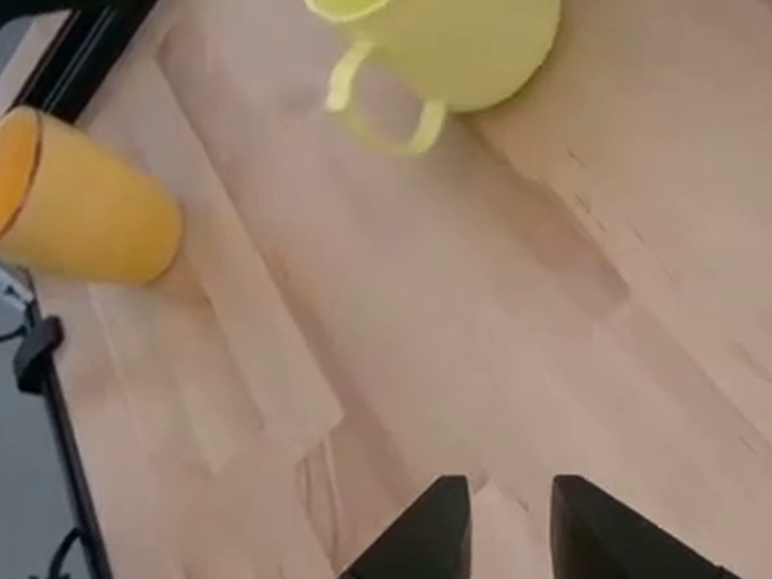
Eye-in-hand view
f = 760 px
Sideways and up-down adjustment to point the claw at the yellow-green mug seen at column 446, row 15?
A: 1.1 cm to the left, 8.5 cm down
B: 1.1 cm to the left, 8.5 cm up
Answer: B: 1.1 cm to the left, 8.5 cm up
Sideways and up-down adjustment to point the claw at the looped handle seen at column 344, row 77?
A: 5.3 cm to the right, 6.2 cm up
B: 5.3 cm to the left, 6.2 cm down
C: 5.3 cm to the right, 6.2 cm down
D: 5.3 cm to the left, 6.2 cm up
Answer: D: 5.3 cm to the left, 6.2 cm up
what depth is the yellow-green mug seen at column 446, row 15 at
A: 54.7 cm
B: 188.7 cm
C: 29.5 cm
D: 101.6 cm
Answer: C: 29.5 cm
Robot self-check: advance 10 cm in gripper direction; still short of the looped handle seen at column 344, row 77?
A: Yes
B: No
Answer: A: Yes
